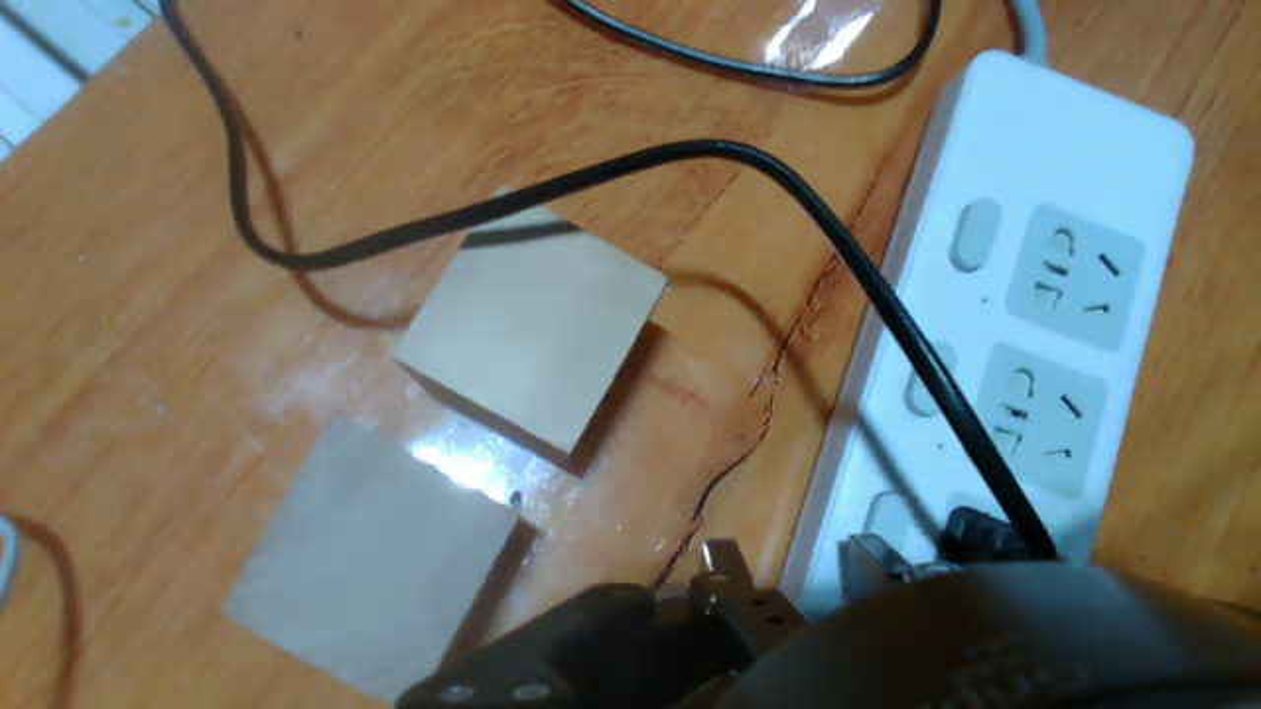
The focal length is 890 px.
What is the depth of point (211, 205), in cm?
27.1
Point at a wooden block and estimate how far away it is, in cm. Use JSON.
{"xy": [532, 318], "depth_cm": 22.2}
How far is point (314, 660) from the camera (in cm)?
19.1
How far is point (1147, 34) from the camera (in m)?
0.335
